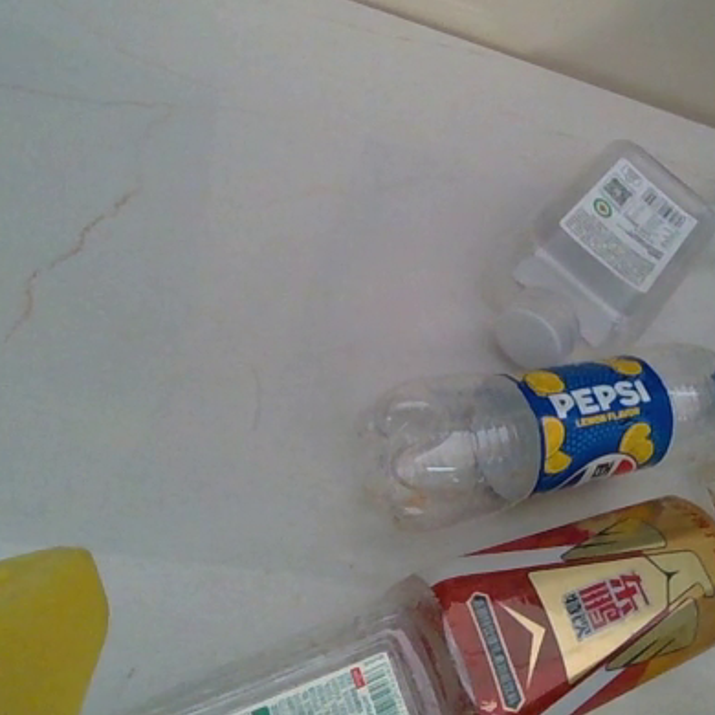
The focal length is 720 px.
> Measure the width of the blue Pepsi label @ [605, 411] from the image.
52 mm
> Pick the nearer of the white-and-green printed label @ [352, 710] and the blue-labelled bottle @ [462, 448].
the white-and-green printed label
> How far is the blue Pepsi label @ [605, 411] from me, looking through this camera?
321 mm
